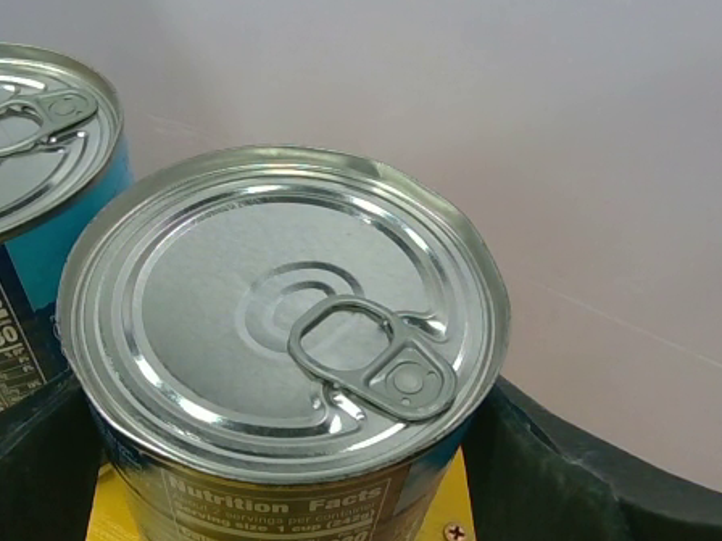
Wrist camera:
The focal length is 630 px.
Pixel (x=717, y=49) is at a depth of 31.6 cm.
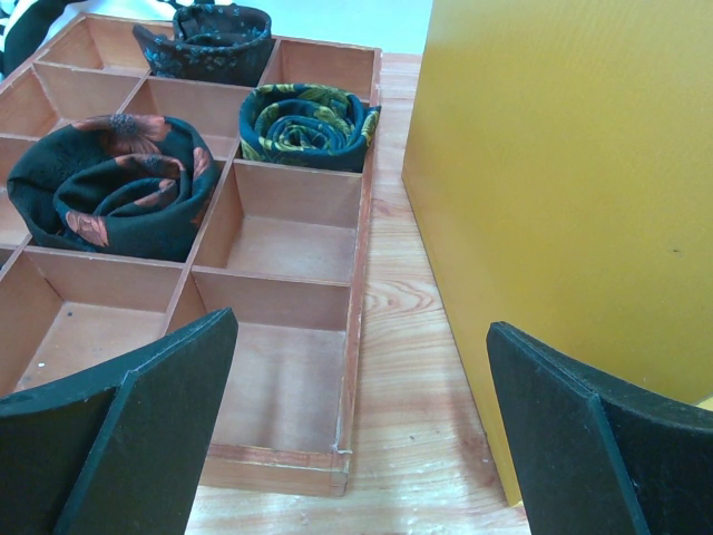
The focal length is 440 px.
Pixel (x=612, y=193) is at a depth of 12.4 cm.
